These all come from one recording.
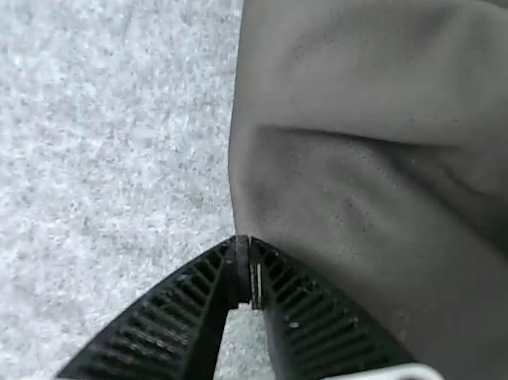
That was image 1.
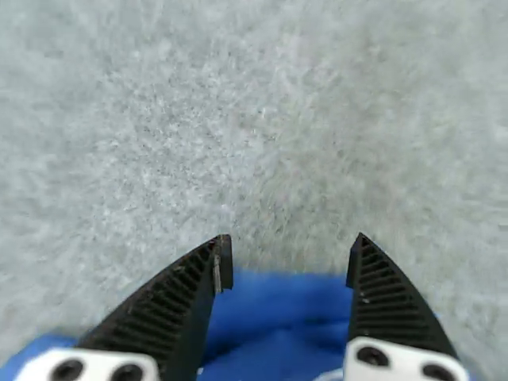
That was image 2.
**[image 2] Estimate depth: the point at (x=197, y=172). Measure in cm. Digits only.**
15.2

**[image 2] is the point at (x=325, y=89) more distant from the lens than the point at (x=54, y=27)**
yep

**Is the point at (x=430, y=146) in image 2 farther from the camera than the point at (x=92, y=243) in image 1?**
yep

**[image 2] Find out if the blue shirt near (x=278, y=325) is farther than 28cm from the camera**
nope

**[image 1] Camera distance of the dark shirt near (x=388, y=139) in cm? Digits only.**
13.0

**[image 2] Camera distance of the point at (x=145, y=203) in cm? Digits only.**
14.8

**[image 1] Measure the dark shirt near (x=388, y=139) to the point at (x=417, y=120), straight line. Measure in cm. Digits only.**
0.9

